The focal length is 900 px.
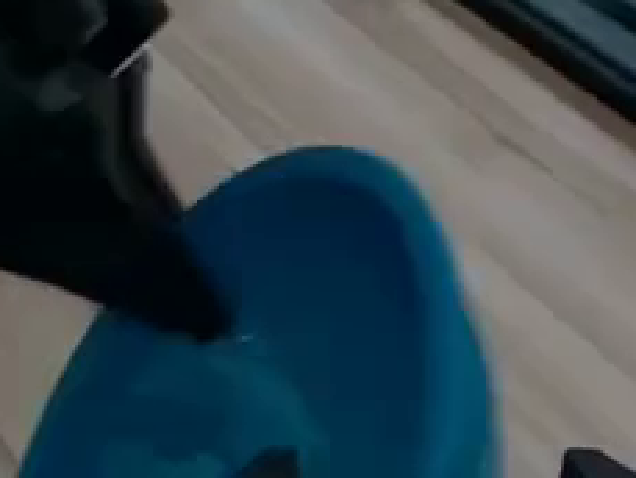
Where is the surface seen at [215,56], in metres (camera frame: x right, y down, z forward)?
(-0.067, -0.118, 0.612)

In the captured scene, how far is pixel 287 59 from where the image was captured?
60.5cm

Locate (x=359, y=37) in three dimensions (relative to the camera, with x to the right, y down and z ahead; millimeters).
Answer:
(28, -132, 615)

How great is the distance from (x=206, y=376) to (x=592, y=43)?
16.30 inches

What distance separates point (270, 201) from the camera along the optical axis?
242mm

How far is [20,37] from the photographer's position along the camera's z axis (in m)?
0.223

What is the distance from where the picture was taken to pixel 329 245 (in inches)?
9.12

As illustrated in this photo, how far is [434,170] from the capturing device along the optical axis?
0.534 metres

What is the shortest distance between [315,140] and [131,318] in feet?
1.019

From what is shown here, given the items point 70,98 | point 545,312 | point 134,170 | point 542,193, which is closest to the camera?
point 70,98

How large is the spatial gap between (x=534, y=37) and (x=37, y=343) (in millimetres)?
358

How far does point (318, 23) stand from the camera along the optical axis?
62.9 cm

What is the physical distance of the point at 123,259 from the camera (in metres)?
0.242

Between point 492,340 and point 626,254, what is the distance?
0.093m

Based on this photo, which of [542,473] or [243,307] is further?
[542,473]

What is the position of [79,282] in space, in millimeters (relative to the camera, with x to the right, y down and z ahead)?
(-64, 12, 243)

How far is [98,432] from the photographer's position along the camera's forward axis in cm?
26.2

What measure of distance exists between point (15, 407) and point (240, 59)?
0.275 metres

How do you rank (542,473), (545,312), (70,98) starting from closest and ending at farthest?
(70,98)
(542,473)
(545,312)

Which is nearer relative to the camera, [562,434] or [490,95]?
[562,434]

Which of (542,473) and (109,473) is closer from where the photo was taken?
(109,473)

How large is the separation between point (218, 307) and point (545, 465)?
0.221 metres

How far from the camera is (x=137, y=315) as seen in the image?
0.832ft
